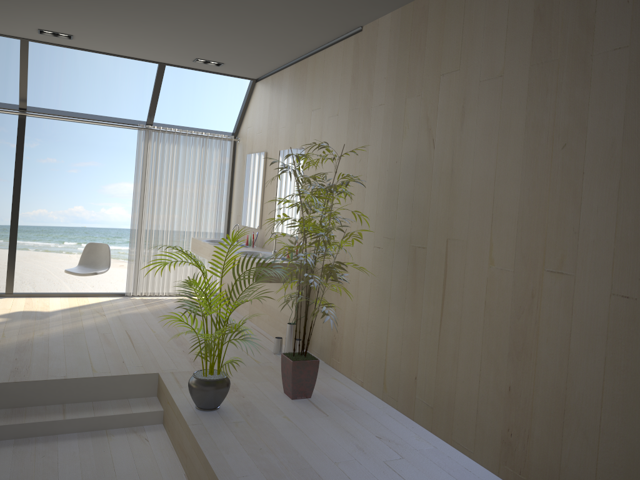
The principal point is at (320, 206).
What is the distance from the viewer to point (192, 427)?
3.13m

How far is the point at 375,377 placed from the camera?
3913mm

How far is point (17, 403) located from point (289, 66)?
3.87 metres

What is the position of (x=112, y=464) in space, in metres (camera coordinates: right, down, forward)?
(-1.19, 1.48, 3.18)

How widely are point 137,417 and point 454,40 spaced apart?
319cm

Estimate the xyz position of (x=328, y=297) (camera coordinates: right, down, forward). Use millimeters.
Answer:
(71, 763, 4636)

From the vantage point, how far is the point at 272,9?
4.18m

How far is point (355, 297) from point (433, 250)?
1018 millimetres

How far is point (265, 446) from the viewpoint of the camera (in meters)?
2.96

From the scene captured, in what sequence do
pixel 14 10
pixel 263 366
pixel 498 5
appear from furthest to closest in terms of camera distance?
pixel 14 10 → pixel 263 366 → pixel 498 5

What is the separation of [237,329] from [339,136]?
1.94 meters

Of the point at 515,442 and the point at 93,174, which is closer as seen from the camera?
the point at 515,442

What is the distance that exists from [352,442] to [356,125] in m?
2.36

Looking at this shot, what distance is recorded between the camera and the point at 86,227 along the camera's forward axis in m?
16.0

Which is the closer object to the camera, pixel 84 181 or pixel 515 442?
pixel 515 442

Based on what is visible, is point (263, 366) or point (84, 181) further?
point (84, 181)

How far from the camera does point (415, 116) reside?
12.1ft

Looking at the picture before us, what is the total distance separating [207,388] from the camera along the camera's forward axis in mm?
3309

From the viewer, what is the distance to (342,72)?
15.3 feet

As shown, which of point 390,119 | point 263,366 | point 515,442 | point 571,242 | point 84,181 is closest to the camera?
point 571,242

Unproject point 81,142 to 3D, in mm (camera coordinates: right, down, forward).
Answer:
(-6844, -1837, 15882)

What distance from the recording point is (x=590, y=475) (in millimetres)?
2360

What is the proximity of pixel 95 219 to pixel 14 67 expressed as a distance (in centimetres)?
465
